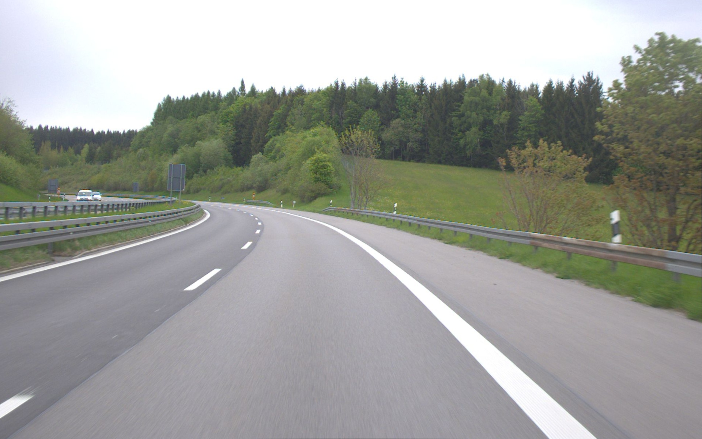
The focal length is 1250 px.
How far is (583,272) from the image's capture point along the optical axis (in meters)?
24.3

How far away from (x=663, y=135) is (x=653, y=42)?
3103 mm

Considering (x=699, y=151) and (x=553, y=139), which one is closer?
(x=699, y=151)

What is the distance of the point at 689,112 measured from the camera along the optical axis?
38.8 metres

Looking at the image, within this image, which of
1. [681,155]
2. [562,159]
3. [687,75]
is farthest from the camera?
[562,159]

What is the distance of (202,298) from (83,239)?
17462 millimetres

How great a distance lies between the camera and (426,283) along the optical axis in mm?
21898

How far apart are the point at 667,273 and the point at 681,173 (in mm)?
24824

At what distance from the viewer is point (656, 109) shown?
128 ft

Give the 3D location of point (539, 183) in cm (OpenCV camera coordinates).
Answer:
(992, -162, 6514)

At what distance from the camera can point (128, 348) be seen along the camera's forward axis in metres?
12.3

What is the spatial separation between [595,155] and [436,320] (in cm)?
5149

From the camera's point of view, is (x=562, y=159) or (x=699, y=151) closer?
(x=699, y=151)

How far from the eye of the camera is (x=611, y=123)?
42143 millimetres

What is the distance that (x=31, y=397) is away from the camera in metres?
9.46

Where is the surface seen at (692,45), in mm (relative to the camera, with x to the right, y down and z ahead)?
(10895, -5316, 39689)

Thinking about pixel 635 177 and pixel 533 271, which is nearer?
pixel 533 271

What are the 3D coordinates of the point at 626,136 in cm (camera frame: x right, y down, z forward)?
(959, -270, 4316)

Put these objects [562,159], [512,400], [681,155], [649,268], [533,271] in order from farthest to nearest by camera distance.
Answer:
[562,159]
[681,155]
[533,271]
[649,268]
[512,400]

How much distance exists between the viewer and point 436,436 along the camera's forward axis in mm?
7966

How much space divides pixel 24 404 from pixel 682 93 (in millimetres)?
37605

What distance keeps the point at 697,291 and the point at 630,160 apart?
2485 centimetres

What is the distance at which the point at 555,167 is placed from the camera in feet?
212
